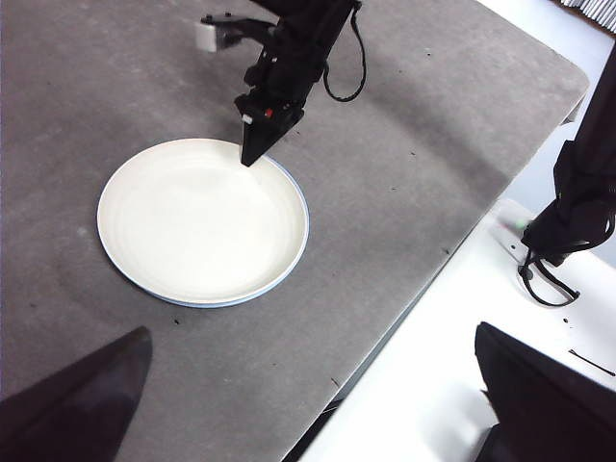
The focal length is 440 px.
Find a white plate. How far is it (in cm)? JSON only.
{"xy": [197, 221], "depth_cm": 47.3}
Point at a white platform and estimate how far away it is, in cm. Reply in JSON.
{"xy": [453, 366], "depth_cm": 45.0}
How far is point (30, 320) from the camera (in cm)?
38.2
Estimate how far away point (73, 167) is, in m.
0.478
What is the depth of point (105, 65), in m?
0.576
